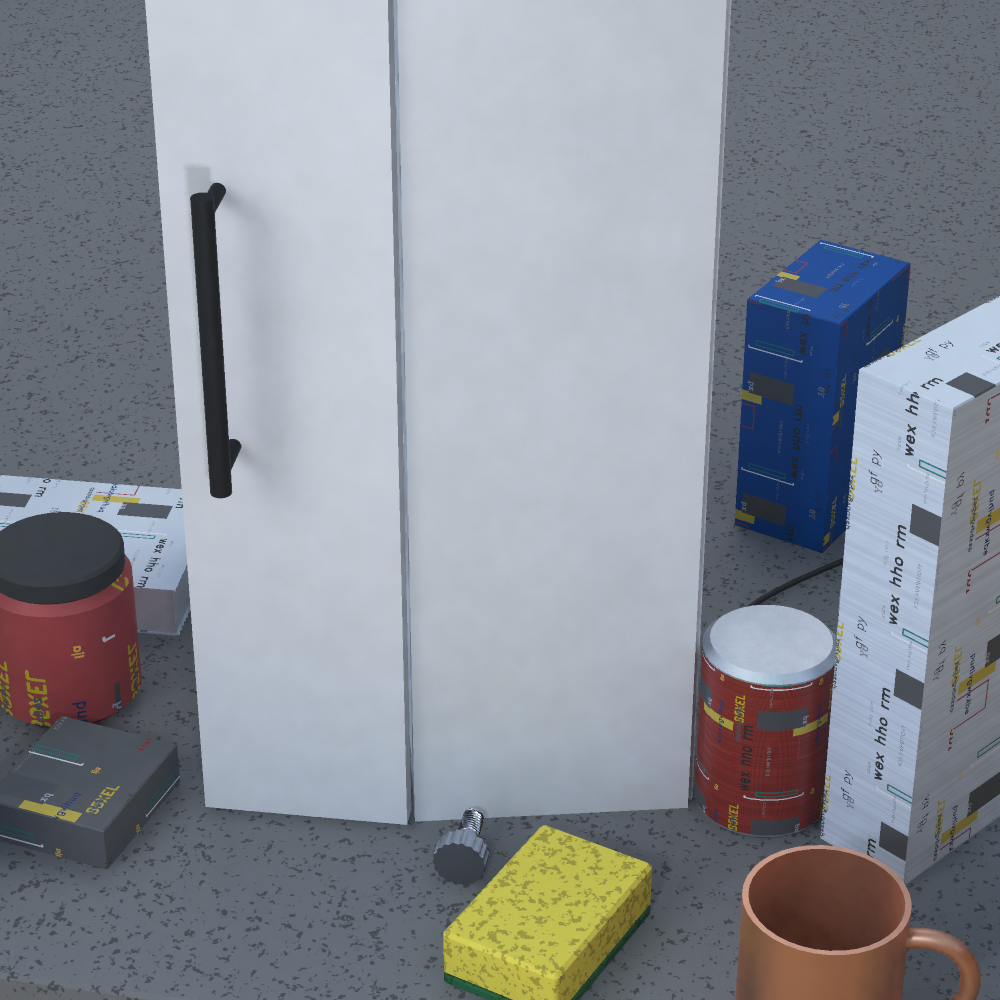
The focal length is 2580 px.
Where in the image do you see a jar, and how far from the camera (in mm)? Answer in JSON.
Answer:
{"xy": [66, 620], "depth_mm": 1458}

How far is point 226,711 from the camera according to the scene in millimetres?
1399

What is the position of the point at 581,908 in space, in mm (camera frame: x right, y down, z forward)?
(42, 208, 1316)

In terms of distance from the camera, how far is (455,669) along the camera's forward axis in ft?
4.523

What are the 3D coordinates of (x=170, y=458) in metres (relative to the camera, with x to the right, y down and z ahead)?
(-0.226, -0.028, 1.768)

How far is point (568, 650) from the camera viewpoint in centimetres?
137.8

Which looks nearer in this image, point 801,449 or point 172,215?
point 172,215

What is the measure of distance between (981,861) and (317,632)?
0.381 m

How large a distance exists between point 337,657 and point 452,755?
9.1 cm

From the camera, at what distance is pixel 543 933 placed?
1.299 m

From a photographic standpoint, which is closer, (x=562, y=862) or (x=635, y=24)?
(x=635, y=24)

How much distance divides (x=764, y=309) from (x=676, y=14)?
430mm

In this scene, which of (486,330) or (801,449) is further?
(801,449)

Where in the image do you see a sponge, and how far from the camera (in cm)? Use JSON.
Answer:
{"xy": [548, 920], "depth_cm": 130.8}

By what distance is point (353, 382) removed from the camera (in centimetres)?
128.1

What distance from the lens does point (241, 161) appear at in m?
1.227

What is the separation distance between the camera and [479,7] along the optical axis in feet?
3.893

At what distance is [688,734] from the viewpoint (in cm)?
141.4

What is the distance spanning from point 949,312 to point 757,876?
31.23 inches
